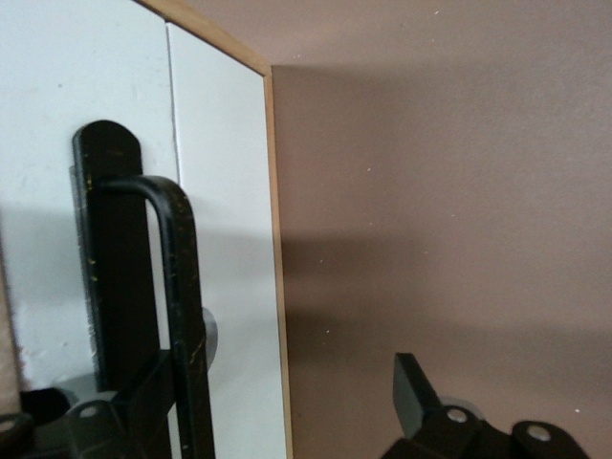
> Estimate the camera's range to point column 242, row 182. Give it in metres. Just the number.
0.240
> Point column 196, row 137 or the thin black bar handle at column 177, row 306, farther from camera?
point column 196, row 137
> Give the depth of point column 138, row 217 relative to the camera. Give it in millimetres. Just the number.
148
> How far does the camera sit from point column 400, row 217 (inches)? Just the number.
10.1
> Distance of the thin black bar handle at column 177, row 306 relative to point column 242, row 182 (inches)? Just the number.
4.9
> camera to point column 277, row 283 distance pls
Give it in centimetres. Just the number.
28.7
